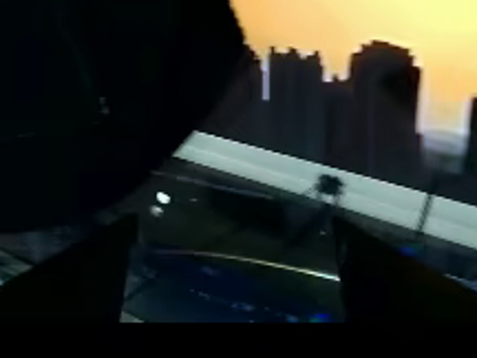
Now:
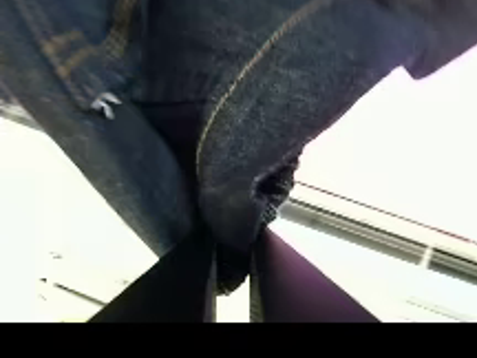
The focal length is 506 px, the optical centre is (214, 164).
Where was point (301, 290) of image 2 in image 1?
on the gripper
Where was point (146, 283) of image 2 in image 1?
on the gripper
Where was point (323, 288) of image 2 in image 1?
on the gripper
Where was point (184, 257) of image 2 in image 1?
on the gripper
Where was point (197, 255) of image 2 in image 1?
on the gripper
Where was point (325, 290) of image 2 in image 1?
on the gripper
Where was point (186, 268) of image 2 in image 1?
on the gripper
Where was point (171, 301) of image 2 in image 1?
on the gripper
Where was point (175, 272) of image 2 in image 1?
on the gripper
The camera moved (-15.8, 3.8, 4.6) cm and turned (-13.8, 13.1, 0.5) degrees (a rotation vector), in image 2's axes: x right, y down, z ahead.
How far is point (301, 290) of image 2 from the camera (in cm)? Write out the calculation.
In image 1: it moves with the camera, so can't triangulate
Depth ≈ 11.3 cm
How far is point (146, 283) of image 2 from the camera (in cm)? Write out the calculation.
In image 1: it moves with the camera, so can't triangulate
Depth ≈ 11.5 cm
